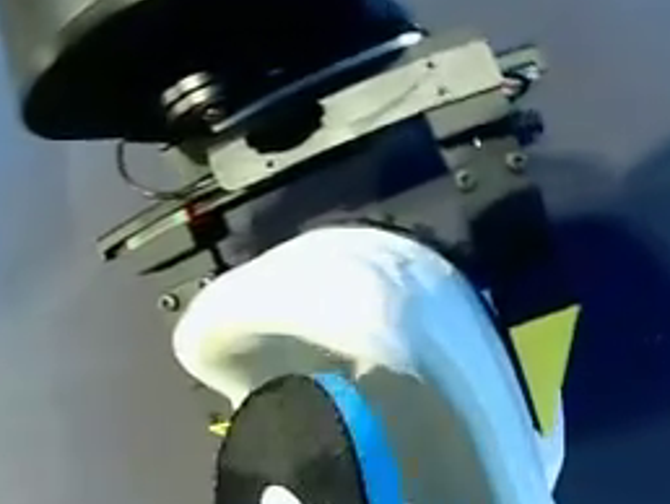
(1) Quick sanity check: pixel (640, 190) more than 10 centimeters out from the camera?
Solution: Yes.
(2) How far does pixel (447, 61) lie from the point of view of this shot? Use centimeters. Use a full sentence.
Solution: The range from the camera to pixel (447, 61) is 12.5 centimeters.
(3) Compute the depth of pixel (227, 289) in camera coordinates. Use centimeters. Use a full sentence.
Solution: The distance from the camera to pixel (227, 289) is 10.0 centimeters.
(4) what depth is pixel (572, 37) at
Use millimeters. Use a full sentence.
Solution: Measured from the camera, pixel (572, 37) is 197 millimeters away.
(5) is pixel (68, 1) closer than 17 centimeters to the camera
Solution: Yes.
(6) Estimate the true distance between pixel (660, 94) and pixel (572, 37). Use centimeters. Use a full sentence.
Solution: Taking depth into account, pixel (660, 94) and pixel (572, 37) are 4.1 centimeters apart.
